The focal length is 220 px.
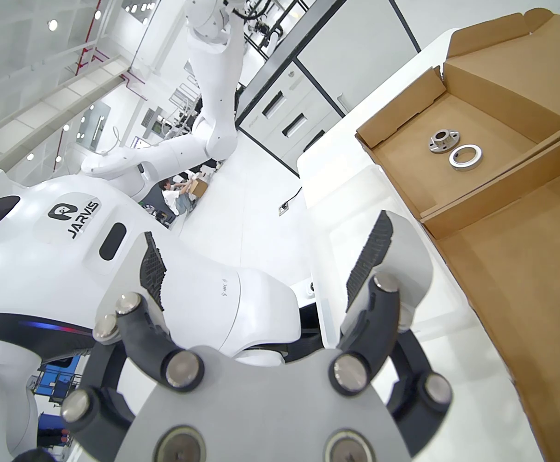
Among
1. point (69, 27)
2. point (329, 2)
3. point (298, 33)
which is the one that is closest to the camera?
point (329, 2)

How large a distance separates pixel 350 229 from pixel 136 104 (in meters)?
6.634

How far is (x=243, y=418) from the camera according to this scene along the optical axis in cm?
5.2

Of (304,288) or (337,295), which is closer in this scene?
(337,295)

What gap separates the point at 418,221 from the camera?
0.351 m

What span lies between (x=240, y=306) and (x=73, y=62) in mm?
6892

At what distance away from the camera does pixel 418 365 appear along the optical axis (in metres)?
0.073

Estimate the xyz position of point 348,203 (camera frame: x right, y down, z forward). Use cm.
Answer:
(15.2, -6.3, 52.2)

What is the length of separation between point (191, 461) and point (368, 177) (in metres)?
0.489

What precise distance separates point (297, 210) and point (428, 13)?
2109 millimetres

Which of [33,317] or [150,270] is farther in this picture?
[33,317]

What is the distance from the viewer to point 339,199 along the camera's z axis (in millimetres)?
502

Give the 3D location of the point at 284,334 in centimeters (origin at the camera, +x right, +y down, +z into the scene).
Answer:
(0.5, 24.1, 52.4)

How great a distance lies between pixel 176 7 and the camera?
12.703ft

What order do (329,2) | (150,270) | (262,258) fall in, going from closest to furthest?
1. (150,270)
2. (329,2)
3. (262,258)

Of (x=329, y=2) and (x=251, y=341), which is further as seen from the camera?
(x=329, y=2)

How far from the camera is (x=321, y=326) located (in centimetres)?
36.9

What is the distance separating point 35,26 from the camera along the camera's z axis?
2.868m

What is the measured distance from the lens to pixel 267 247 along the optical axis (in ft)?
6.944

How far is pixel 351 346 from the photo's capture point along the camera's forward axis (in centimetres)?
6.8

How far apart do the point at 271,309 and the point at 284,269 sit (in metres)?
1.281

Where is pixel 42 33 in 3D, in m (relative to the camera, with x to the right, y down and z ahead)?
(-4.145, -3.454, 3.085)

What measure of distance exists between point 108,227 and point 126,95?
21.796 ft
